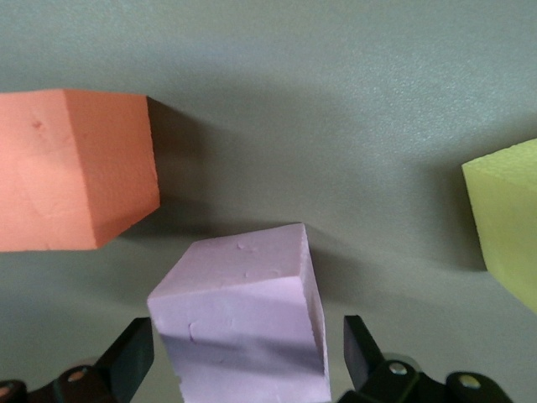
If you tore the picture into two strips with a vertical tear separating the orange-red block at <79, 174> from the pink block at <237, 315>, which strip would the orange-red block at <79, 174> be on, the left or right strip?
Left.
With a gradient filter shading the upper part of the frame, which of the yellow foam cube at <500, 178> or the pink block at <237, 315> receives heavier shading?
The yellow foam cube.
To slide the pink block at <237, 315> toward the yellow foam cube at <500, 178>, which way do I push it, left or right, from the camera's view?
Right.
To pass between the orange-red block at <79, 174> and the yellow foam cube at <500, 178> without going around either, which side of the yellow foam cube at <500, 178> should the fingers skim past, right or left?
Left.
Reading the picture upward from its lower edge, which comes last, the pink block at <237, 315> or the orange-red block at <79, 174>?
The orange-red block.
